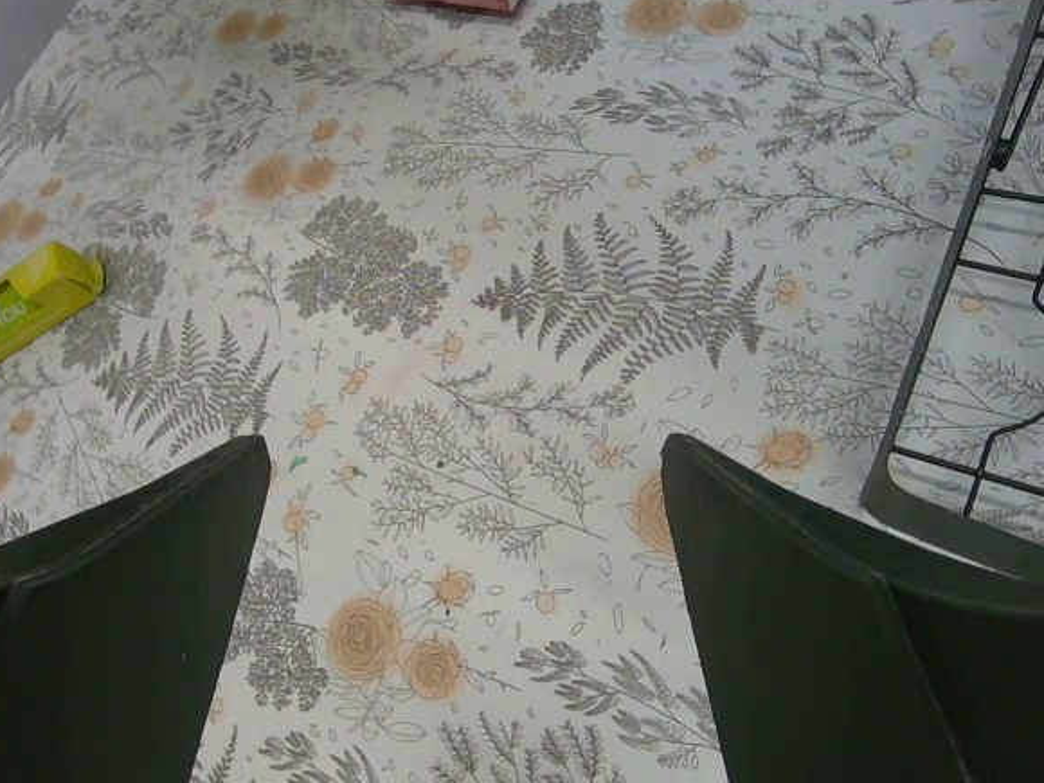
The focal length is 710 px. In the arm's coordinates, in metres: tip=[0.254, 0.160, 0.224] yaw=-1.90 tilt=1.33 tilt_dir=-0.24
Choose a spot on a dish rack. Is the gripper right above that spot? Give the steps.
Dish rack: pixel (945, 522)
Spot straight below the gripper: (622, 580)
Gap right in the picture ≈ 0.120 m
Gap up in the picture ≈ 0.005 m
Picture right, in the arm's axes = (cos(yaw), sin(yaw)) = (cos(-1.90), sin(-1.90)) = (-0.323, -0.946)
Picture up, in the arm's axes = (-sin(yaw), cos(yaw)) = (0.946, -0.323)
Move = gap right × picture right + gap up × picture up = 0.120 × (-0.323, -0.946) + 0.005 × (0.946, -0.323) = (-0.034, -0.115) m
Target = tip + move = (0.254, 0.160) + (-0.034, -0.115) = (0.220, 0.045) m
Distance to move = √((-0.034)² + (-0.115)²) = 0.120 m
Lined up (within 0.02 m)? 0.120 ≥ 0.02, so no
